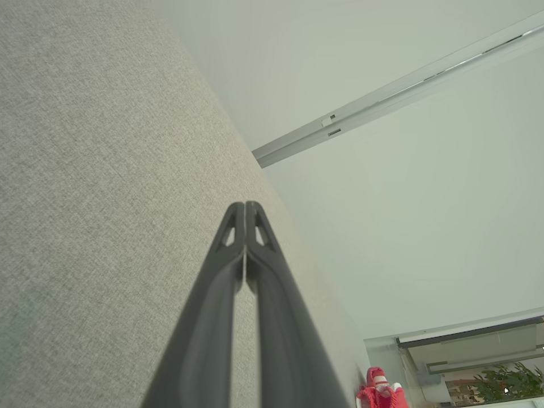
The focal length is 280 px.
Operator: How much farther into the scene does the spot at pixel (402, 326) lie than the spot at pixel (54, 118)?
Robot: Just about 106.8 cm.
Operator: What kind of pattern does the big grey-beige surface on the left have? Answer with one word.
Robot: Speckled
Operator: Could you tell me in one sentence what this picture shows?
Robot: A tilted view past the closed grey fingers of a gripper shows a speckled grey-beige surface, a pale wall with a long light-coloured rail, and a red and white object with some green leaves in the lower right corner.
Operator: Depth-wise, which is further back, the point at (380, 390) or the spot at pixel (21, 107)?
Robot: That's the point at (380, 390).
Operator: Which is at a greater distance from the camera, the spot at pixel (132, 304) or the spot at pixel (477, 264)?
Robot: My answer is the spot at pixel (477, 264).
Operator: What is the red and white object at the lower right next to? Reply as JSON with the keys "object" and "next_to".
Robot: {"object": "red and white object", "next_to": "speckled grey-beige surface"}
